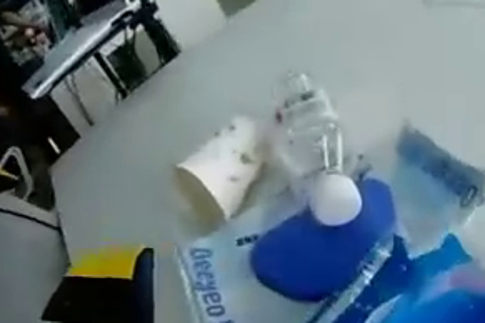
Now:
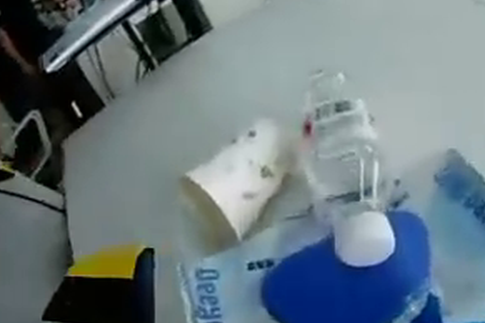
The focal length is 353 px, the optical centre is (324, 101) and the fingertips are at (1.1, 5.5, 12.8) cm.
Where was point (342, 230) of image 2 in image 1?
[315, 195]
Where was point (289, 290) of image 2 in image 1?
[275, 256]
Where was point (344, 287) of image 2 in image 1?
[322, 245]
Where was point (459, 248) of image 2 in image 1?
[422, 204]
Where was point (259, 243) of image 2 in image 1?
[245, 221]
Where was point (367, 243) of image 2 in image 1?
[337, 203]
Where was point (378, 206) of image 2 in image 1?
[343, 172]
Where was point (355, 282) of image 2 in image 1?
[331, 240]
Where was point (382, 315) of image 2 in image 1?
[357, 263]
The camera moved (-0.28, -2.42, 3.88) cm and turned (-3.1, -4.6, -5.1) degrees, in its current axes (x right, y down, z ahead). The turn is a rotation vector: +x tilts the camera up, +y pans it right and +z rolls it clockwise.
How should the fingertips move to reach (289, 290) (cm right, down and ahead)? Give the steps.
Match in image 1: (275, 256)
Lens distortion: too large to triangulate
Depth by eye ≈ 19.4 cm
Right of the camera ≈ -2.2 cm
Down from the camera ≈ 11.6 cm
Offset = (right, down, depth) − fingertips = (-2.2, 11.6, 19.4) − (1.1, 5.5, 12.8) = (-3.3, 6.1, 6.6) cm
Between the fingers? no
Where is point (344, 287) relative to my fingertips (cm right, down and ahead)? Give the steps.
Match in image 1: (322, 245)
Lens distortion: too large to triangulate
Depth by eye ≈ 18.5 cm
Right of the camera ≈ 1.1 cm
Down from the camera ≈ 10.8 cm
Offset = (right, down, depth) − fingertips = (1.1, 10.8, 18.5) − (1.1, 5.5, 12.8) = (0.0, 5.3, 5.7) cm
Between the fingers? no
